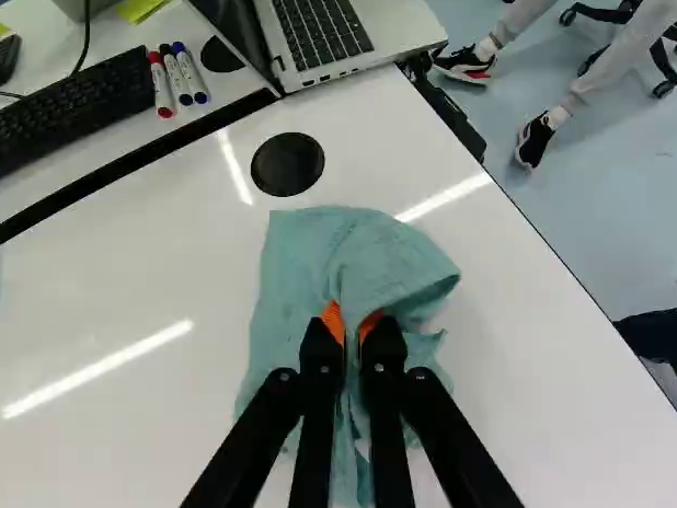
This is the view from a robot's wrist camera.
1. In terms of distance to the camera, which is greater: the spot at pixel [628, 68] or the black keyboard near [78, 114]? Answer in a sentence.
When the spot at pixel [628, 68] and the black keyboard near [78, 114] are compared by camera distance, the farther is the spot at pixel [628, 68].
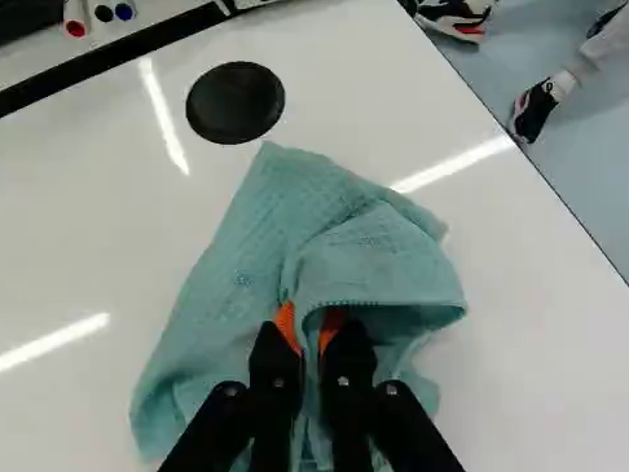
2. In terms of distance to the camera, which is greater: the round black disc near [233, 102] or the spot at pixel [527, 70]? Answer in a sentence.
When the round black disc near [233, 102] and the spot at pixel [527, 70] are compared by camera distance, the farther is the spot at pixel [527, 70].
